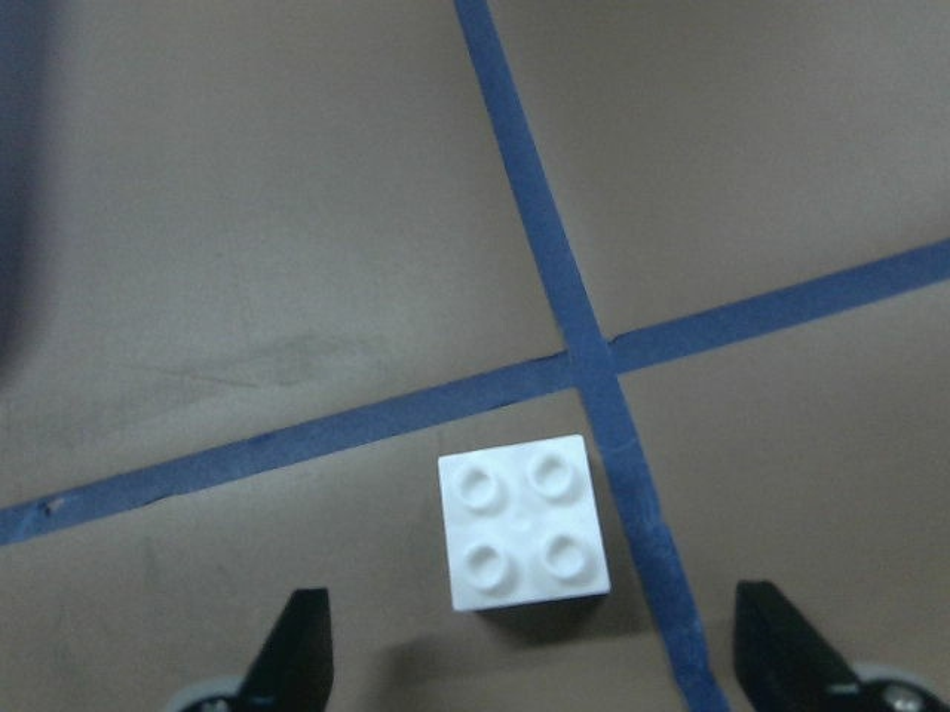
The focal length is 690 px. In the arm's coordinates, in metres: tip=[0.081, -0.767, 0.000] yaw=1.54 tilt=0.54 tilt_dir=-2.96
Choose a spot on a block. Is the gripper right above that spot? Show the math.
Block: at (520, 512)
Where the gripper would land: (528, 604)
Offset right in the picture ≈ 0.001 m
Offset up in the picture ≈ 0.016 m
Picture right, in the arm's axes = (cos(yaw), sin(yaw)) = (cos(1.54), sin(1.54)) = (0.031, 1.000)
Picture up, in the arm's axes = (-sin(yaw), cos(yaw)) = (-1.000, 0.031)
Move = offset right × picture right + offset up × picture up = 0.001 × (0.031, 1.000) + 0.016 × (-1.000, 0.031) = (-0.016, 0.001) m
Target = tip + move = (0.081, -0.767) + (-0.016, 0.001) = (0.065, -0.766) m
Length of the move = √((-0.016)² + 0.001²) = 0.016 m
Lined up (within 0.02 m)? 0.016 < 0.02, so yes
